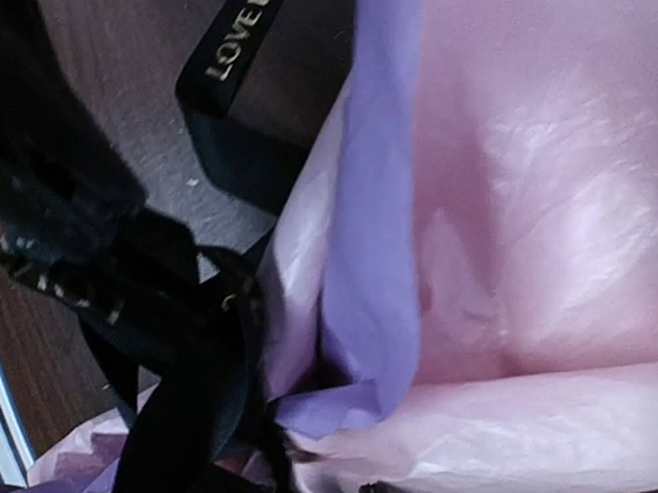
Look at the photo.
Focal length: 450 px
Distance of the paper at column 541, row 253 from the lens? ~3.9 in
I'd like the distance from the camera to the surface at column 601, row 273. ~3.6 in
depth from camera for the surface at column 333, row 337 ~4.4 in
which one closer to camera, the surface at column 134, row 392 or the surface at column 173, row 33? the surface at column 134, row 392
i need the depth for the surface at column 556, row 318 ~3.8 in
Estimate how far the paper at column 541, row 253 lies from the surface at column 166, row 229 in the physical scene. ~3.5 in
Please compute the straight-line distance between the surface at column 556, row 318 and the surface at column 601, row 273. ~0.6 in
